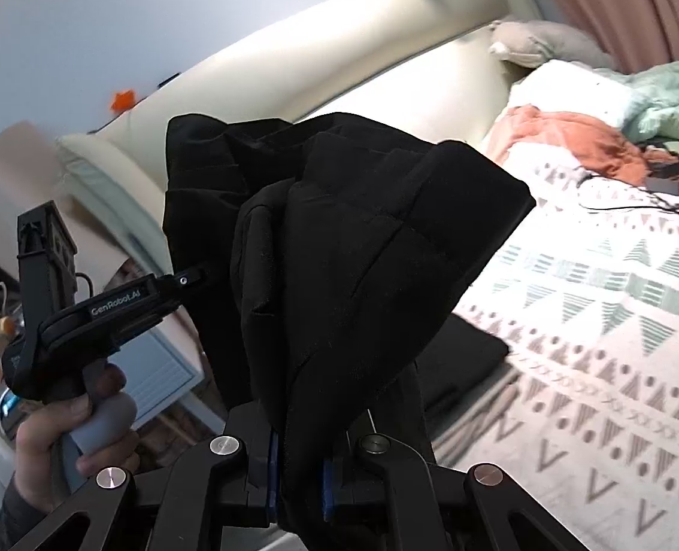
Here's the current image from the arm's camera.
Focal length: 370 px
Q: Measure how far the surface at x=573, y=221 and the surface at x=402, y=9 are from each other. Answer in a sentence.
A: Measured in 3D, the distance from the surface at x=573, y=221 to the surface at x=402, y=9 is 791 mm.
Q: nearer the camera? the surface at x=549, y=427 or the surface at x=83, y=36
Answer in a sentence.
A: Of the surface at x=83, y=36 and the surface at x=549, y=427, the one nearer the lens is the surface at x=549, y=427.
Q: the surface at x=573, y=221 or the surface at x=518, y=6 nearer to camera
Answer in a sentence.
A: In the depth comparison of the surface at x=573, y=221 and the surface at x=518, y=6, the closer one is the surface at x=573, y=221.
